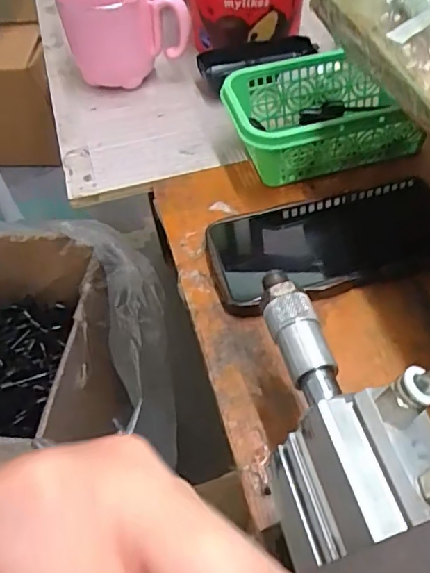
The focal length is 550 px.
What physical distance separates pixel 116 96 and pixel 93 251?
0.274 metres

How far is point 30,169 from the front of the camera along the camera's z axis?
1.637 metres

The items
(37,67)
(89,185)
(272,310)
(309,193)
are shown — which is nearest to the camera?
(272,310)

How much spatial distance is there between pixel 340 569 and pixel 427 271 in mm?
223

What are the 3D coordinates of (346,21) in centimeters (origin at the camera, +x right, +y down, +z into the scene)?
(7.7, -15.4, 30.9)

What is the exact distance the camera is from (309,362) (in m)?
0.236

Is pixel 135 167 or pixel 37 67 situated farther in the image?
pixel 37 67

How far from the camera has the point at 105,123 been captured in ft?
1.597

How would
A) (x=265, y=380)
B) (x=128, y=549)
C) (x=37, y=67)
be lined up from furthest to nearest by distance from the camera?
(x=37, y=67) > (x=265, y=380) > (x=128, y=549)

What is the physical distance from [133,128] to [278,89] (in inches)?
5.23

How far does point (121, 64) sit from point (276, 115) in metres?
0.161

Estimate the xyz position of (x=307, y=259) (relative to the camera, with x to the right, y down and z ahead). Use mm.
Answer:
(75, -22, 436)

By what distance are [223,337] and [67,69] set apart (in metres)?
0.354

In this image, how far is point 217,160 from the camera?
1.482ft

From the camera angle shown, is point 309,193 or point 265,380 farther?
point 309,193

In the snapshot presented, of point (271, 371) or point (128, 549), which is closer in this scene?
point (128, 549)

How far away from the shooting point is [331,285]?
0.339m

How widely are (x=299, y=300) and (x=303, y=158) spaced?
171 mm

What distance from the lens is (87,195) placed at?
432 mm

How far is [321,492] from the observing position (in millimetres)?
198

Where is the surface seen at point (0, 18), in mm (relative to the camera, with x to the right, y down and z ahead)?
(-535, -674, 1400)

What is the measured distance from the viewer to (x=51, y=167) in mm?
1611

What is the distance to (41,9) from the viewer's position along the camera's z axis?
609mm
